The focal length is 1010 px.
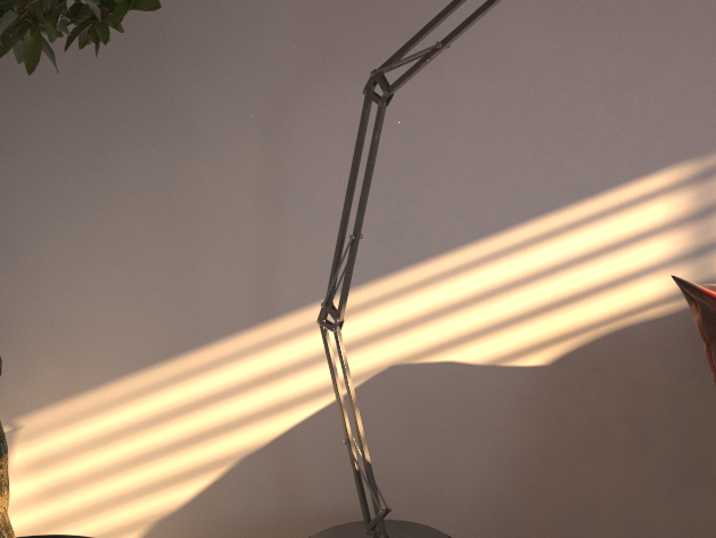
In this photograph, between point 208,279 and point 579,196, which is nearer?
point 579,196

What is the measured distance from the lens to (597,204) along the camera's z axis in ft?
6.25

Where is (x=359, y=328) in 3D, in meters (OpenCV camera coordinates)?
(0.00, 0.12, 2.02)

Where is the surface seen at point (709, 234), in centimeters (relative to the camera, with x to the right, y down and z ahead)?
(66, -7, 188)

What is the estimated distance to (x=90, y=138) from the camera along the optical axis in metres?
2.05

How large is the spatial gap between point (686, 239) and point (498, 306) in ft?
1.24

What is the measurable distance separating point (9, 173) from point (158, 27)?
0.42 m

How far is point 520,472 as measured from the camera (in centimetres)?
200

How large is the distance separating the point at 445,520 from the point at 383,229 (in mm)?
610

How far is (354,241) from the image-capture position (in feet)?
5.68

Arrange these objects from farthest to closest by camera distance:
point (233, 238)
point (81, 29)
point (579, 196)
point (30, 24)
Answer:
point (233, 238)
point (579, 196)
point (81, 29)
point (30, 24)

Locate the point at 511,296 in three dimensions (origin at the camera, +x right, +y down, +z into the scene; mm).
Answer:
(299, 54, 1956)

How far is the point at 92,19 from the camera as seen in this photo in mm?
1512

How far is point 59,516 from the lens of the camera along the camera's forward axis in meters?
2.19

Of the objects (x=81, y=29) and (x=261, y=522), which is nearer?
(x=81, y=29)

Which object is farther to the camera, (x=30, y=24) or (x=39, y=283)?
(x=39, y=283)

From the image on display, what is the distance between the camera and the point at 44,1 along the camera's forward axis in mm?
1390

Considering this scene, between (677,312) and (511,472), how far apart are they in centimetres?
46

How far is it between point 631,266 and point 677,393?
0.89 ft

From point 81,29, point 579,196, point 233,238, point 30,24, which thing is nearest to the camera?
point 30,24

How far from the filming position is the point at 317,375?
6.71 ft

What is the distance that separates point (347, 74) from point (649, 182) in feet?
1.97

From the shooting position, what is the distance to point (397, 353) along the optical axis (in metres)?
2.01
